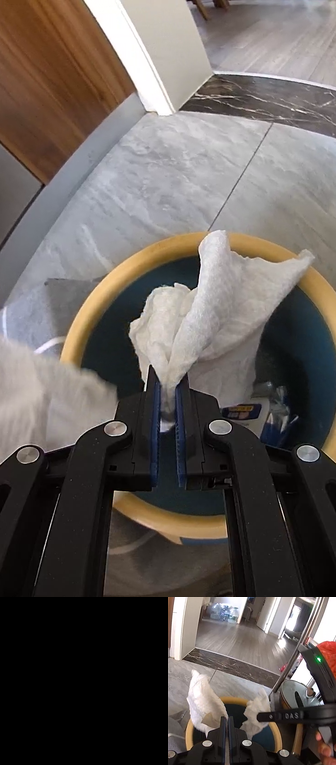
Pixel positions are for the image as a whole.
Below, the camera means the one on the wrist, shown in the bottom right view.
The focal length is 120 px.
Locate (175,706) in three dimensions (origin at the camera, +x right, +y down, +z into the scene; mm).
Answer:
(-393, 128, 505)

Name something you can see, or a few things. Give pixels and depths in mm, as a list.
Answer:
- pot lid (288, 691): 604 mm
- metal leg (294, 658): 612 mm
- white paper towel (204, 704): 133 mm

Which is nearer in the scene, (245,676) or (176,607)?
(176,607)

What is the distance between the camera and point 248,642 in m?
1.783

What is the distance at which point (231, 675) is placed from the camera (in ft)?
2.958

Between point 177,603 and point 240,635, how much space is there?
143.3cm

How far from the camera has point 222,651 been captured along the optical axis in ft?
3.915

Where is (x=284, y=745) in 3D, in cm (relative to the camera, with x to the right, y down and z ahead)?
(15.7, 27.6, 45.3)

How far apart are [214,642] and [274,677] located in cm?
82.7

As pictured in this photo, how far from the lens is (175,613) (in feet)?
1.991

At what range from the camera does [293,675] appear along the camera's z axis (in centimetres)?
120.8

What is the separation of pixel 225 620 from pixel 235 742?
328.7 cm

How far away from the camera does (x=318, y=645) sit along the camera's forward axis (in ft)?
1.327

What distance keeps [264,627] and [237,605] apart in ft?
3.263

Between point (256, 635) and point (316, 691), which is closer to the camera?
point (316, 691)

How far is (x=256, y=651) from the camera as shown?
1.552 meters

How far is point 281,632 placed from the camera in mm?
3102

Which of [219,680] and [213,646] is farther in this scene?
[213,646]
